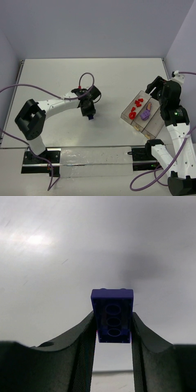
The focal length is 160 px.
Prompt: What is the distance between the camera and the dark blue brick at <112, 314> in metres? A rough figure will do. Digits only.
Response: 0.12

